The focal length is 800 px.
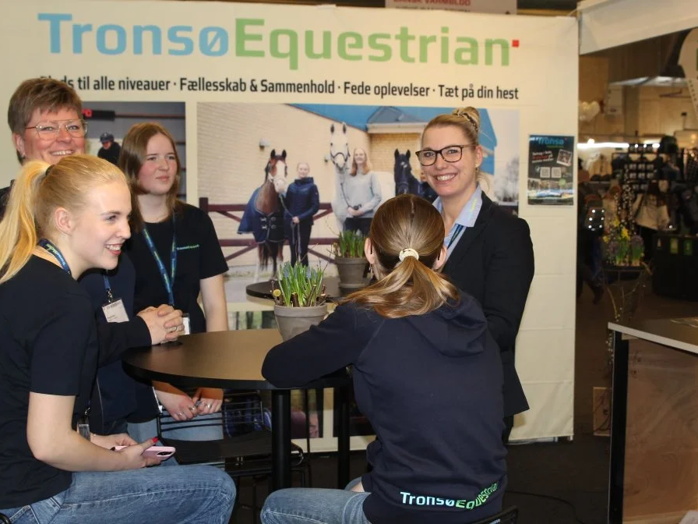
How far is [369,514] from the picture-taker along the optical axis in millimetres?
1694

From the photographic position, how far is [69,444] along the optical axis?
161cm

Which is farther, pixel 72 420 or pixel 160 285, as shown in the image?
pixel 160 285

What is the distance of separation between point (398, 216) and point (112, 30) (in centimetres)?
275

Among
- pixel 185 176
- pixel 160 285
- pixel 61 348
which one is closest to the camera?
pixel 61 348

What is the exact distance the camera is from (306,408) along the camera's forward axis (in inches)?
138

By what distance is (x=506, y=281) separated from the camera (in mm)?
2275

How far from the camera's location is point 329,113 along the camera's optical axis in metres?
4.20

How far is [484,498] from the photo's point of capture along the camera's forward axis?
1662 mm

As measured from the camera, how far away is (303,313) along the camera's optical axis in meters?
2.05

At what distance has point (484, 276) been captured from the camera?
234 cm

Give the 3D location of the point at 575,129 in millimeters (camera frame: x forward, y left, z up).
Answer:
(4364, -1231, 722)

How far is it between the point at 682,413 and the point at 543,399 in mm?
1185

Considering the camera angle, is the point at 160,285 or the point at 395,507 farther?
the point at 160,285

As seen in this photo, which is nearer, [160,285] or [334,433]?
[160,285]

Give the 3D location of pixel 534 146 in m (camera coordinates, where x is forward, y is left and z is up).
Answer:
(4.38, -1.01, 0.63)

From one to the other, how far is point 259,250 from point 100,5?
144cm

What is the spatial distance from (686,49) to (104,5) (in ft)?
12.6

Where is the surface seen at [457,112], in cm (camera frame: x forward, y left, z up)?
(263, -36, 49)

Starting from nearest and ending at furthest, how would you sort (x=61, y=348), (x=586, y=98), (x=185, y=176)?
(x=61, y=348) → (x=185, y=176) → (x=586, y=98)

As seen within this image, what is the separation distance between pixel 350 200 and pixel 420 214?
8.47ft

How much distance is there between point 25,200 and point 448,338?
37.4 inches

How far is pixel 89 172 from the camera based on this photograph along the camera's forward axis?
1.71 metres
